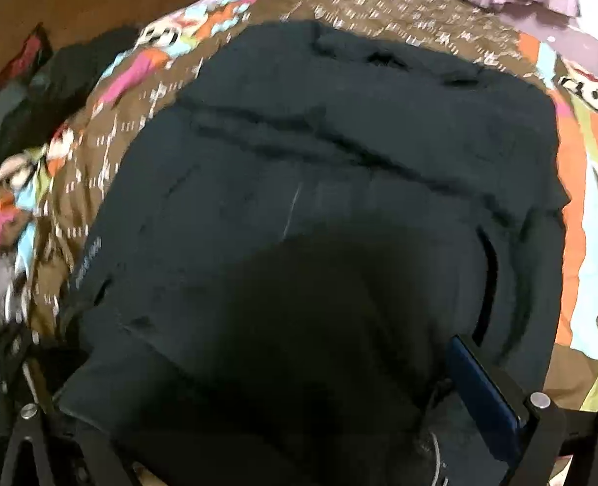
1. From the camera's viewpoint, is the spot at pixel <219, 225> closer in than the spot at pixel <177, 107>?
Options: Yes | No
Yes
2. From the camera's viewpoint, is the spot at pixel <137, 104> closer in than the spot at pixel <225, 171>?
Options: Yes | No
No
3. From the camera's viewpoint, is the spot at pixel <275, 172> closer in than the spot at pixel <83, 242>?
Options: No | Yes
Yes
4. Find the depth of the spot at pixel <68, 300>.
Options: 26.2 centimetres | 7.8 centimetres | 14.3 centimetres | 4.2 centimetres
26.2 centimetres
